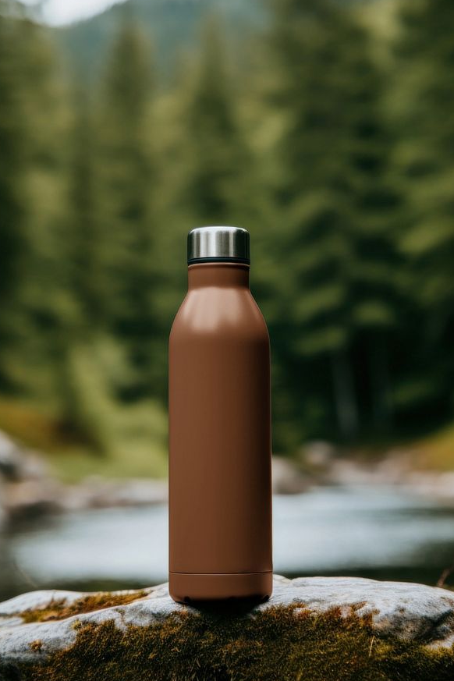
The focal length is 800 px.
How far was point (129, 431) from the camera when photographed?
18.5m

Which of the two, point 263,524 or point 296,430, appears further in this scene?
point 296,430

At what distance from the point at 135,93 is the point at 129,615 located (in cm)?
2390

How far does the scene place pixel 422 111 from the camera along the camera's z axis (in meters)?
21.4

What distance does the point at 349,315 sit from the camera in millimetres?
21956

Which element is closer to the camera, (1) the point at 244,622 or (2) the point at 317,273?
(1) the point at 244,622

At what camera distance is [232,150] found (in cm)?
2328

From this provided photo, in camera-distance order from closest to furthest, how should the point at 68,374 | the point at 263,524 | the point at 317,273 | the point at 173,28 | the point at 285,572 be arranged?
1. the point at 263,524
2. the point at 285,572
3. the point at 68,374
4. the point at 317,273
5. the point at 173,28

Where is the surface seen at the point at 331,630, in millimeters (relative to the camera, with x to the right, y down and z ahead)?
(317, 876, 2400)

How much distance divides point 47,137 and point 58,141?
43.6 inches

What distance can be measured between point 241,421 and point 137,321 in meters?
20.4

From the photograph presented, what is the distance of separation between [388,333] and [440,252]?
2.73m

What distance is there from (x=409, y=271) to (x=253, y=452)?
19.9 metres

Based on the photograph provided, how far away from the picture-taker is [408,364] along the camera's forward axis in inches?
861

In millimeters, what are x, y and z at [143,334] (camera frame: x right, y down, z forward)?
(-2357, -177, 22552)

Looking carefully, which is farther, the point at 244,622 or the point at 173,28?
the point at 173,28

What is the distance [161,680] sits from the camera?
2416mm

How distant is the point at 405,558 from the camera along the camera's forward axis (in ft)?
30.5

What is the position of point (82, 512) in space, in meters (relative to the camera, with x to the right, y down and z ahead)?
(-2.60, 3.10, 14.27)

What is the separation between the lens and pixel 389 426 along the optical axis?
21.3 metres

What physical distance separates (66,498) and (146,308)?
8.85 meters

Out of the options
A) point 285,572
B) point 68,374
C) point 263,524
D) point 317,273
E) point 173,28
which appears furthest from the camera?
point 173,28

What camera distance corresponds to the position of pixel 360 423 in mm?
21763
